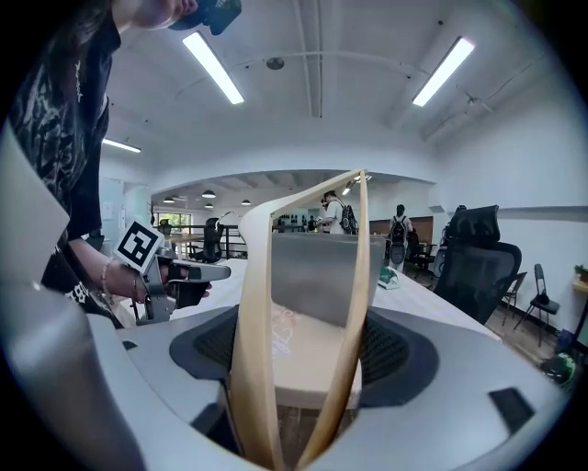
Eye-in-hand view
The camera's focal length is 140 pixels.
Question: From this vantage point, how far off is the point at (262,141)? Answer in a sentence.
Answer: It's about 9.3 ft away.

Question: Compute the norm of the vector from the point at (262,141) to the point at (303,307). Tell me briefly.
Answer: About 11.6 ft apart.

Question: what is distance of the point at (303,307) to the camera
Tell me briefly.
Answer: Close to 1.3 ft.

Question: Checking: how far is the point at (319,116) from my camera right now? Answer in a sentence.
Answer: The point at (319,116) sits about 8.6 ft away.

